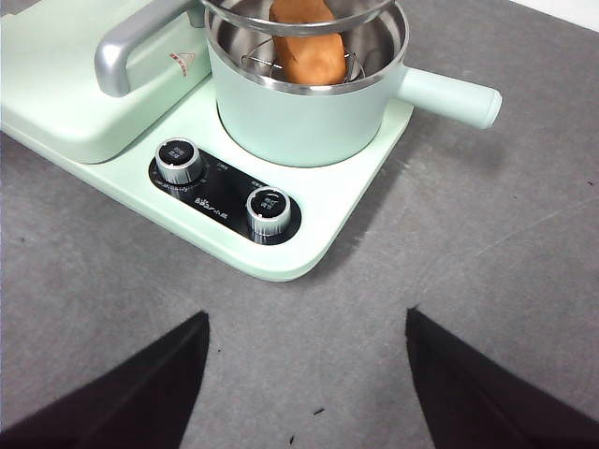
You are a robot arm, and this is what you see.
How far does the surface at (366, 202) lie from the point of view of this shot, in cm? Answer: 41.1 cm.
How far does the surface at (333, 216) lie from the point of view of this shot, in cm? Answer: 33.5 cm.
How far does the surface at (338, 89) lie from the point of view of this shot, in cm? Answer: 28.9 cm.
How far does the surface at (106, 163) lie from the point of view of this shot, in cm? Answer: 34.3 cm.
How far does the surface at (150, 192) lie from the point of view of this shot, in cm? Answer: 33.2 cm.
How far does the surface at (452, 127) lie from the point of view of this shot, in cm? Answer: 47.3 cm.
